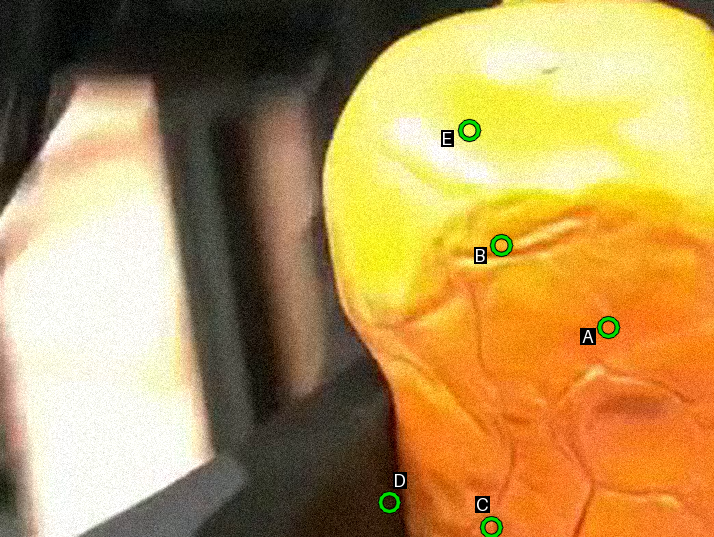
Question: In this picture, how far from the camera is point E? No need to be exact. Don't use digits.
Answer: Eight centimetres.

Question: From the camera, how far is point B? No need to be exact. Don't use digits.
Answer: Eight centimetres.

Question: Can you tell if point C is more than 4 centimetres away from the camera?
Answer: Yes.

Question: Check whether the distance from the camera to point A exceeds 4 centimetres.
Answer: Yes.

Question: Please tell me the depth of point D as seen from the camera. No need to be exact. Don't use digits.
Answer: Nine centimetres.

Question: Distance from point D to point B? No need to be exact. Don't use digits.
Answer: Three centimetres.

